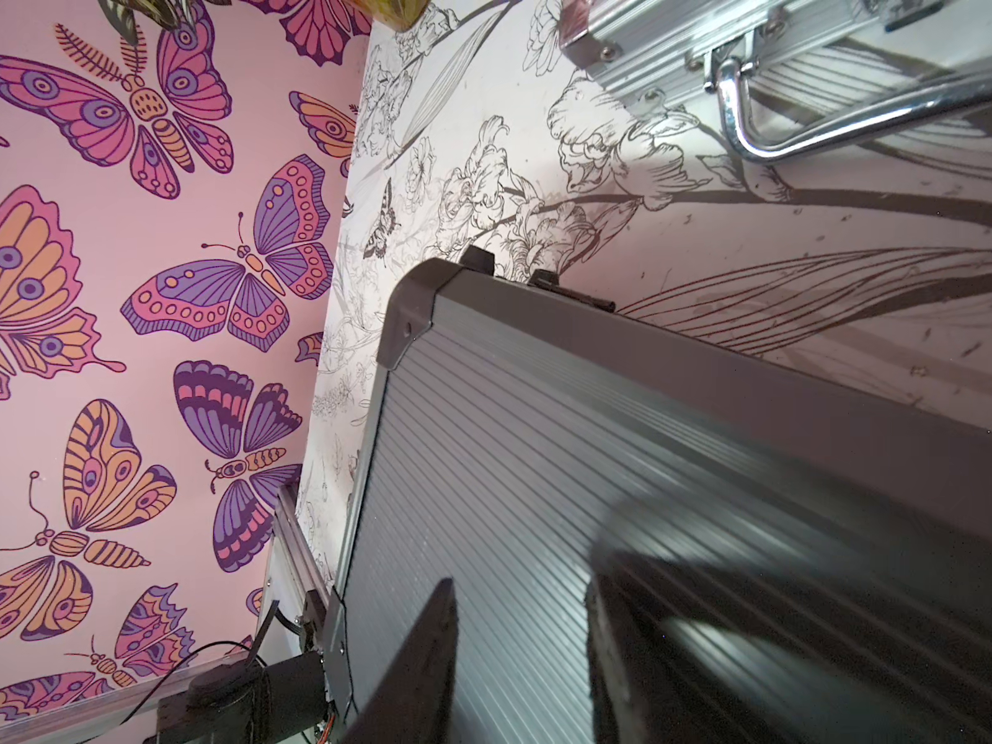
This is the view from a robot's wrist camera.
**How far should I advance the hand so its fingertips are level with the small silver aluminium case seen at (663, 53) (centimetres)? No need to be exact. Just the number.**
14

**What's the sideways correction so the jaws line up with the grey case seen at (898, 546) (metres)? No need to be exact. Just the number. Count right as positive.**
+0.05

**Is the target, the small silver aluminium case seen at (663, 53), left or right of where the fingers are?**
right

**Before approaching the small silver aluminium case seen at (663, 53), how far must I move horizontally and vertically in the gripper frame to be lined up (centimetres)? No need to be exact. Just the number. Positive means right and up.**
[+5, +12]

